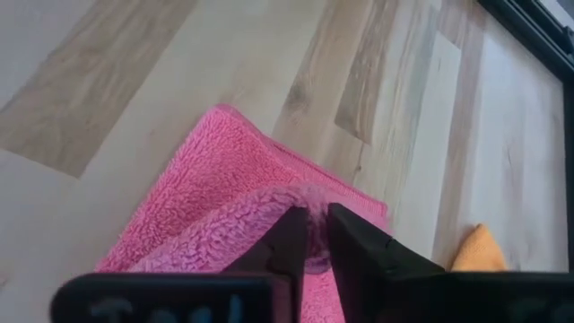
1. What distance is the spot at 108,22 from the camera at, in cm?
Along the camera's viewing axis, the spot at 108,22 is 17.6 centimetres out.
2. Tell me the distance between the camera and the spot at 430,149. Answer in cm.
The camera is separated from the spot at 430,149 by 28.3 centimetres.
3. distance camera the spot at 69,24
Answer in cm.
Looking through the camera, the spot at 69,24 is about 16.7 centimetres away.
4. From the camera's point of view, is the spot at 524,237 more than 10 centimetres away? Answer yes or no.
Yes
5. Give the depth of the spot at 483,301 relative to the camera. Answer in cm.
From the viewpoint of this photo, the spot at 483,301 is 3.6 centimetres away.
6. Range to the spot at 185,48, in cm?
As far as I can tell, the spot at 185,48 is 19.5 centimetres from the camera.
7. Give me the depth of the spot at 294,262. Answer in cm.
Looking through the camera, the spot at 294,262 is about 6.4 centimetres away.
